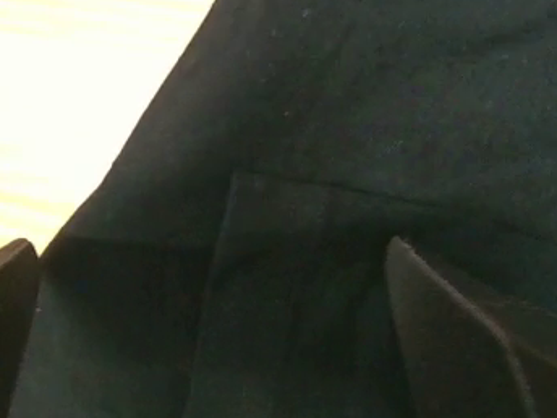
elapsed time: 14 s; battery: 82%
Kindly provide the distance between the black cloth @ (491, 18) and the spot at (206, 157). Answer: 3.0 inches.
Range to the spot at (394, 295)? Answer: 5.9 inches.
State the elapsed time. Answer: The elapsed time is 14 seconds.
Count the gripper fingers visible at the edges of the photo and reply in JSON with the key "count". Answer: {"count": 2}
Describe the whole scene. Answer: A dark, nearly black piece of fabric with a visible seam or fold fills most of the view. A bright, pale surface shows in the upper left corner. Dark gripper fingers reach in from the lower left and lower right.
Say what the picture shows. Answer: A close-up of dark fabric lying on a pale surface, with two gripper fingers at the edges of the view.
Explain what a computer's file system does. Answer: A file system organizes how data is stored, named and retrieved on a storage device.
